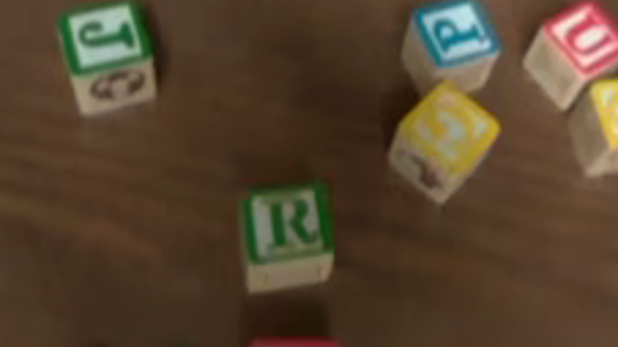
Prompt: Cropping in from just one edge, from which edge, top or bottom, would the block @ (105, 36) survive longer than the green-bordered cube @ (288, 214)?
Response: bottom

Prompt: Is the claim 'the block @ (105, 36) is not on the left side of the photo' correct?
Response: no

